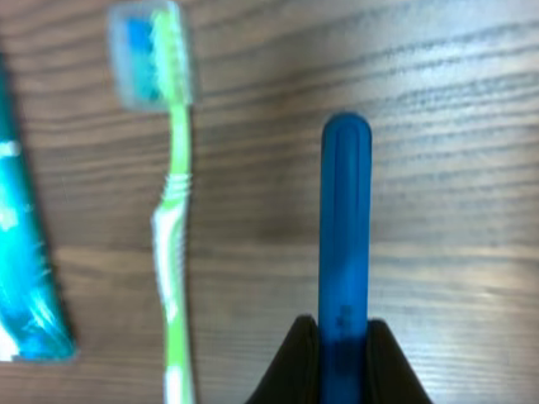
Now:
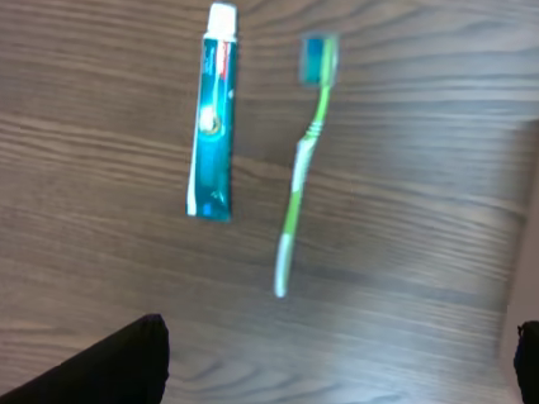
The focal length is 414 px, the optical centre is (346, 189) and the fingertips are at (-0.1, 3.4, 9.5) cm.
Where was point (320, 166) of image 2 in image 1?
[209, 242]
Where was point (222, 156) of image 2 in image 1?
[26, 260]
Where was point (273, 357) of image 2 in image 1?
out of view
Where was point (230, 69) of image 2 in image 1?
out of view
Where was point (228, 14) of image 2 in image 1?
out of view
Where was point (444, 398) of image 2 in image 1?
out of view
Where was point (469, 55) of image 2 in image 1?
out of view
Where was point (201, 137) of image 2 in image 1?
out of view
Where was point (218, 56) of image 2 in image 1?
out of view
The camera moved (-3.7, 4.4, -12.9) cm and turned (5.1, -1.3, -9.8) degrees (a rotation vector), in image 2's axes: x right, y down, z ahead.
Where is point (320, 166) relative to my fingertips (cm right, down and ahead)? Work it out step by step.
Same point in image 1: (209, 242)
Lens distortion: small
Without the rotation = (209, 242) rotated by (-5.1, 1.3, 9.8) degrees = (207, 256)
Parallax in x = 207 - 320 = -113 px
Pixels from centre = 207 - 346 = -139 px
Depth = (focal length × move right - pixels from centre × move ahead) / parallax = (414 × (-3.7) - (-139) × (-12.9)) / (-113) = (-1531.8 - 1793.1) / (-113) = -3324.9 / (-113) = 29.4 cm
Right of the camera = (x - centre x) × depth / focal length = (320 - 346) × 29.4 / 414 = -1.8 cm
Down from the camera = (y - centre y) × depth / focal length = (166 - 189) × 29.4 / 414 = -1.6 cm
Offset = (right, down, depth) - fingertips = (-1.8, -1.6, 29.4) - (-0.1, 3.4, 9.5) = (-1.7, -5.0, 19.9) cm
Between the fingers? no
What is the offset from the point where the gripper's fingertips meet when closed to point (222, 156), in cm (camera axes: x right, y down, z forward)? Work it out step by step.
Same point in image 1: (26, 260)
Lens distortion: small
Without the rotation = (26, 260) rotated by (-5.1, 1.3, 9.8) degrees = (26, 242)
Parallax in x = 26 - 222 = -196 px
Pixels from centre = 26 - 346 = -320 px
Depth = (focal length × move right - pixels from centre × move ahead) / parallax = (414 × (-3.7) - (-320) × (-12.9)) / (-196) = (-1531.8 - 4128) / (-196) = -5659.8 / (-196) = 28.9 cm
Right of the camera = (x - centre x) × depth / focal length = (222 - 346) × 28.9 / 414 = -8.7 cm
Down from the camera = (y - centre y) × depth / focal length = (156 - 189) × 28.9 / 414 = -2.3 cm
Offset = (right, down, depth) - fingertips = (-8.7, -2.3, 28.9) - (-0.1, 3.4, 9.5) = (-8.6, -5.7, 19.4) cm
Between the fingers? no
